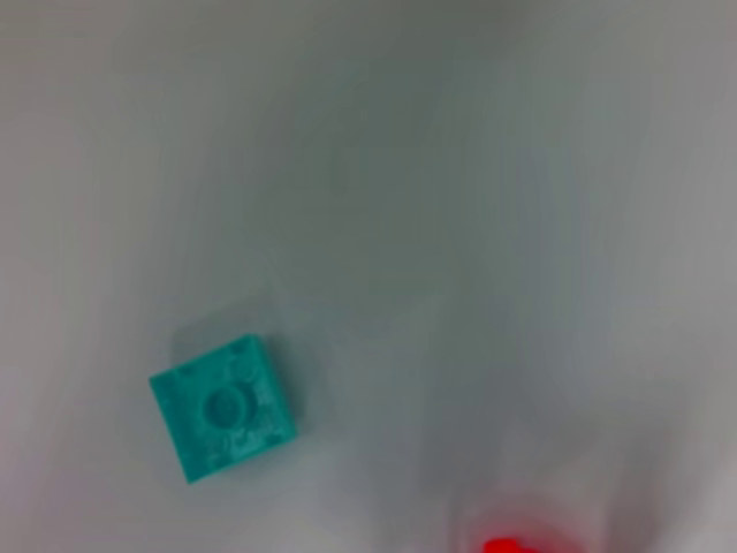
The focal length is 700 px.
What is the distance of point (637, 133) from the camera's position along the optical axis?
20.2cm

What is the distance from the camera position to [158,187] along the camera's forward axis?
216 millimetres

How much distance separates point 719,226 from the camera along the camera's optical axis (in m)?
0.198

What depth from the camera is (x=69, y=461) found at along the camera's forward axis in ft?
0.691

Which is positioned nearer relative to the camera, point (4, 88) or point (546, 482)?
point (546, 482)

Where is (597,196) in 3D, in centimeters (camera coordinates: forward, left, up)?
(20.2, -6.4, 2.4)

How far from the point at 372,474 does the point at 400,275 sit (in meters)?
0.058

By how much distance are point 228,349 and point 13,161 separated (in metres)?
0.095

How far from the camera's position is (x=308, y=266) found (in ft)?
0.684

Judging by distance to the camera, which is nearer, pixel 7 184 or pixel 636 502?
pixel 636 502

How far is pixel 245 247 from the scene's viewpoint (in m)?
0.211

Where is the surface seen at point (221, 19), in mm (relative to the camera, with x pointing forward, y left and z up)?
(219, 48, 81)

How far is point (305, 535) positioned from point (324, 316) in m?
0.063

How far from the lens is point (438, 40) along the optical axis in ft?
0.693

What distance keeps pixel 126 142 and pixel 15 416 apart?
9.0 centimetres

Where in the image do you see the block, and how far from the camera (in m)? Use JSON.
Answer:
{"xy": [221, 406], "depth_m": 0.199}

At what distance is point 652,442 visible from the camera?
7.63 inches
